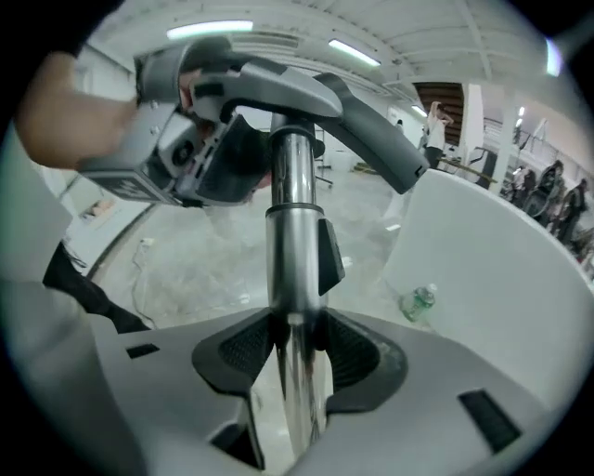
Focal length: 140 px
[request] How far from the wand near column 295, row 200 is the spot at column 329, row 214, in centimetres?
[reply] 128.3
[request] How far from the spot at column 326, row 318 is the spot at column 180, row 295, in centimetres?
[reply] 89.8
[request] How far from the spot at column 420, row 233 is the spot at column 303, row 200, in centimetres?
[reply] 60.5
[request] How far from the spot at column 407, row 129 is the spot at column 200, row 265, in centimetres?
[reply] 568.1
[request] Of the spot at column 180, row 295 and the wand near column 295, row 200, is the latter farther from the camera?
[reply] No
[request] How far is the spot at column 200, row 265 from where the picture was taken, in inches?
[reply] 31.4
